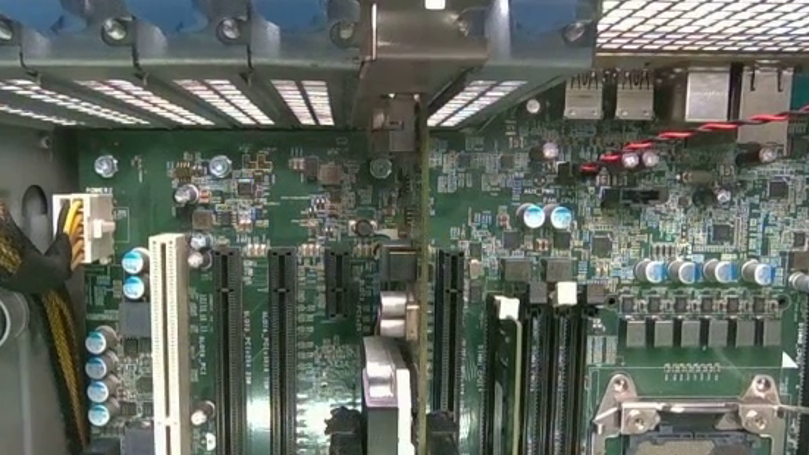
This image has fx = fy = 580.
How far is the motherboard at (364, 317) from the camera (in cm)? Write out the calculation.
Physical size ≈ 27.4 cm
Opposite edges: (87, 306), (806, 337)
Size in pixels = sqrt((806 - 87)^2 + (337 - 306)^2) = 720 px
Depth = focal length * physical size / size in pixels = 580 * 27.4 / 720 = 22.1 cm
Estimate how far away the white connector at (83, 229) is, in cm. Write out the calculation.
Physical size ≈ 2.2 cm
Opposite edges: (83, 194), (83, 261)
Size in pixels = 261 - 194 = 67 px
Depth = focal length * physical size / size in pixels = 580 * 2.2 / 67 = 19.0 cm
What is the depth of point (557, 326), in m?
0.216
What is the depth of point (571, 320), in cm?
21.6
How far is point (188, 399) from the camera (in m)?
0.213
